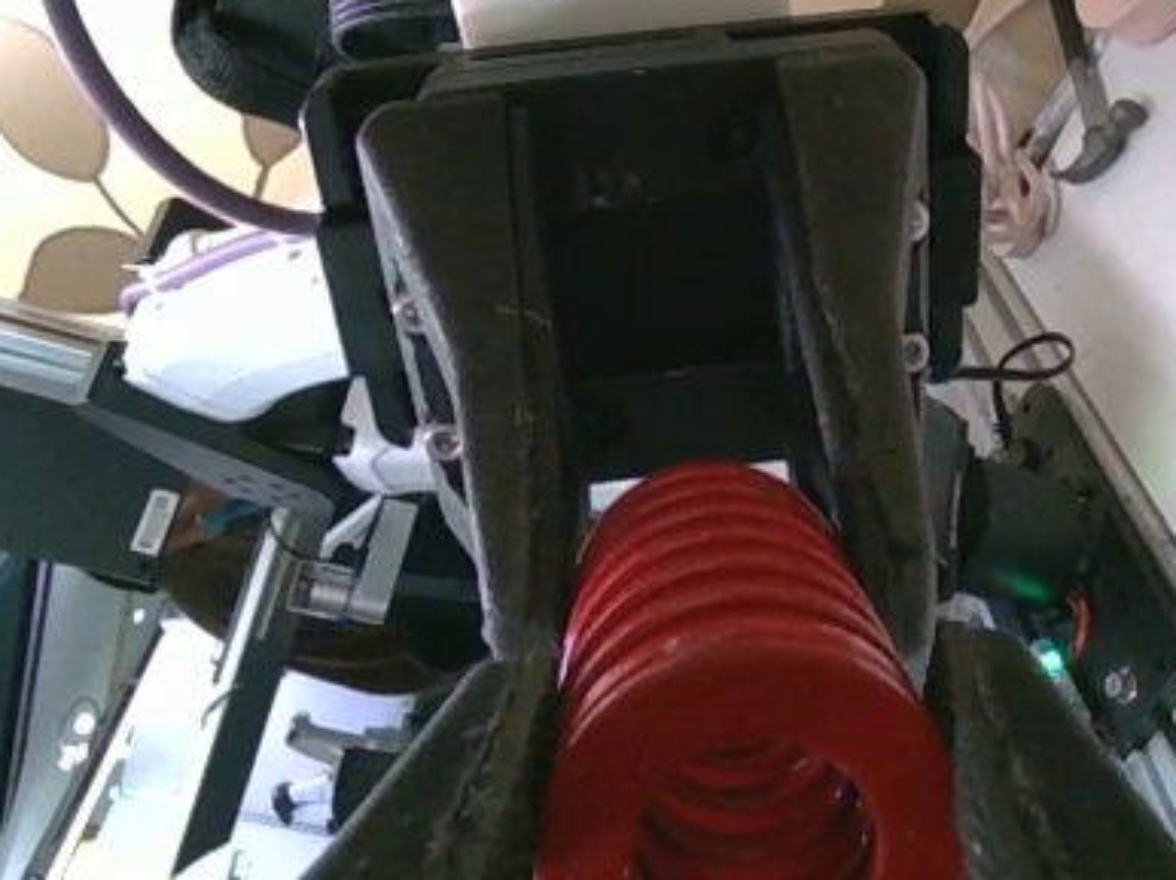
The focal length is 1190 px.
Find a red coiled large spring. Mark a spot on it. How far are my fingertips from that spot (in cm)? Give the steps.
Where the fingertips would meet: pixel (727, 698), depth ≈ 9.6 cm
Red coiled large spring: pixel (747, 826), depth ≈ 8.8 cm
Forward = object depth - fingertip depth = 8.8 - 9.6 = -0.8 cm
Right of the fingertips ≈ 0.1 cm
Down from the fingertips ≈ 0.7 cm
Total distance = √(forward² + right² + down²) = √((-0.8)² + 0.1² + 0.7²) = 1.1 cm
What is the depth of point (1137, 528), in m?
0.51
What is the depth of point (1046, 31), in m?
0.72
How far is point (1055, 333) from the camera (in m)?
0.61
